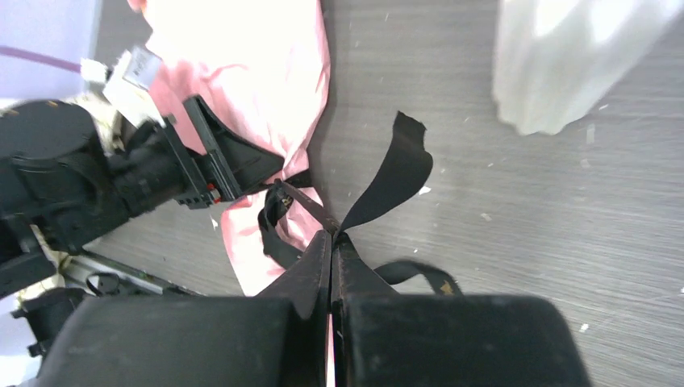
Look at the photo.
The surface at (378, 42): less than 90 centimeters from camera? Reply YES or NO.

YES

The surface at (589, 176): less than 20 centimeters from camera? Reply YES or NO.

NO

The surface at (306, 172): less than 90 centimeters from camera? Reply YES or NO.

YES

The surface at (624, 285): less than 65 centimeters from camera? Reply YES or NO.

YES

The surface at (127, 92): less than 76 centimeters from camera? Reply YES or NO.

YES

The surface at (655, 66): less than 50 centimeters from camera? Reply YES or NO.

YES

